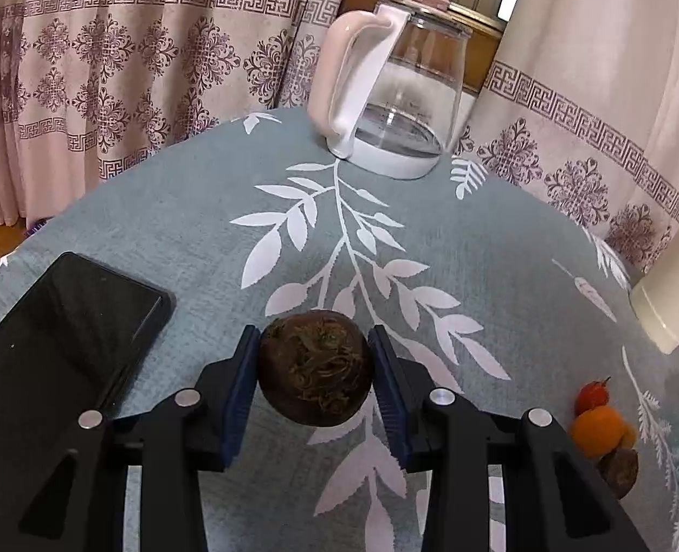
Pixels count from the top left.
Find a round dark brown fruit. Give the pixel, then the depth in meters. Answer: 316,367, 0.105 m
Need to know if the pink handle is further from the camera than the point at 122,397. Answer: yes
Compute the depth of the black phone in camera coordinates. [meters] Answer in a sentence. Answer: Relative to the camera, the black phone sits at a depth of 0.094 m.
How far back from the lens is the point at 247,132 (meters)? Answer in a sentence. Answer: The point at 247,132 is at a depth of 0.308 m.
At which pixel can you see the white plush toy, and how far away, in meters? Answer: I don't see a white plush toy.
